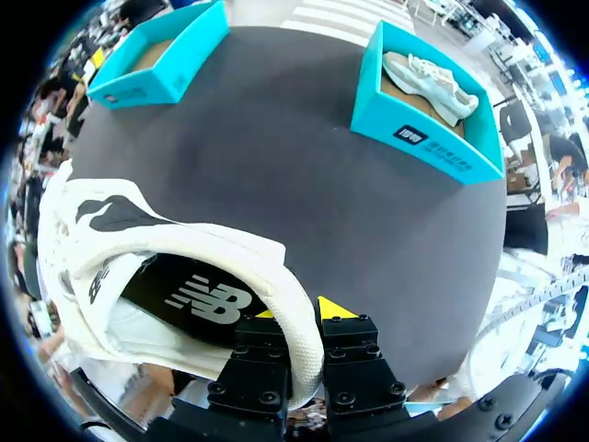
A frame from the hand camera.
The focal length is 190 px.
the box located at 428,110 depth from viewpoint - 378 millimetres
proximity winner the shoe located at 167,250 vs the spot at 243,92 - the shoe located at 167,250
the spot at 451,168 or the spot at 330,330 in front - the spot at 330,330
